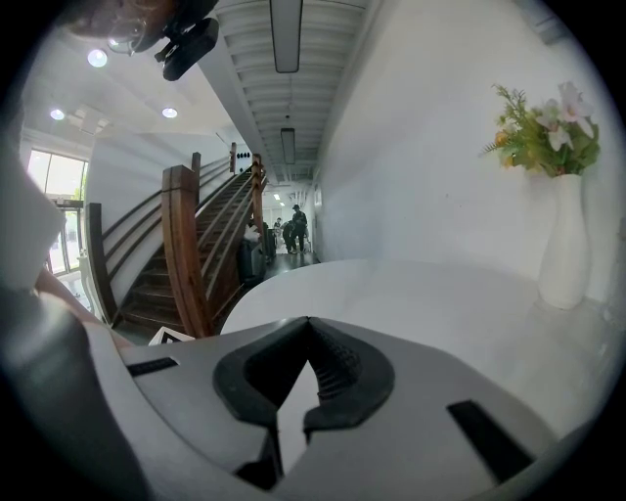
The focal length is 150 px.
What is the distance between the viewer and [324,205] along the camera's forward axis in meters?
2.66

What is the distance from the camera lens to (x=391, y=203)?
0.74m

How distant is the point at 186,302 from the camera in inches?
30.90

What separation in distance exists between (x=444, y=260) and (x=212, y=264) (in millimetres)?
1591

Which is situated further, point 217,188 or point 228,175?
point 228,175

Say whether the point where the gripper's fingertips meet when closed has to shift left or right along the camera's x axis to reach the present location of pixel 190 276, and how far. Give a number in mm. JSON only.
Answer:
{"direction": "left", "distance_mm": 765}

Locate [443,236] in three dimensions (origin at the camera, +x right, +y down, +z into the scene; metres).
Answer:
(0.477, -0.041, 0.431)

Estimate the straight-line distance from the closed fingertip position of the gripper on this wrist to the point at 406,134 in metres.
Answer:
0.85

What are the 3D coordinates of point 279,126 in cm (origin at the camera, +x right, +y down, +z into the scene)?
(-54.5, -204.8, 207.4)

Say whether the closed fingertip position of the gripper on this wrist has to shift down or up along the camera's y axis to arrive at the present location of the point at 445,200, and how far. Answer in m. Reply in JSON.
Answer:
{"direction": "up", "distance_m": 0.220}

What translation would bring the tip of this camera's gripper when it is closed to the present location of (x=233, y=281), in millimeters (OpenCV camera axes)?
(-1021, 391, 1688)

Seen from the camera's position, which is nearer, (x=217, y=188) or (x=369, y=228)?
(x=369, y=228)

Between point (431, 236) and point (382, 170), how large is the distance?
51.6 cm

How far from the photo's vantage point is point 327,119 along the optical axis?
6.278 feet

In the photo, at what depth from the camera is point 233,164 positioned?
14.530 ft

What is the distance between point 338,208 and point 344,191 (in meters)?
0.30

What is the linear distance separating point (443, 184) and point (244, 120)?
2445mm

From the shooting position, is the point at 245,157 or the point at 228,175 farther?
the point at 245,157

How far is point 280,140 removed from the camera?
2490mm

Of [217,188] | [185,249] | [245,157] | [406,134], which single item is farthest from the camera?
[245,157]

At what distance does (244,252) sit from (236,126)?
74.19 inches

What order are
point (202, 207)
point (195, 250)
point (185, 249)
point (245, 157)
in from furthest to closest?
1. point (245, 157)
2. point (202, 207)
3. point (195, 250)
4. point (185, 249)

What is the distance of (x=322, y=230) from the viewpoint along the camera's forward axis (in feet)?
9.61

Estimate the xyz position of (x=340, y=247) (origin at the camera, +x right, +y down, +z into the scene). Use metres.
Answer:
(0.356, -0.007, 1.774)

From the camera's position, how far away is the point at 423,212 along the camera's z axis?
527mm

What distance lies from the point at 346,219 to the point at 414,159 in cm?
100.4

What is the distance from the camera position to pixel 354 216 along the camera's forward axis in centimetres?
130.6
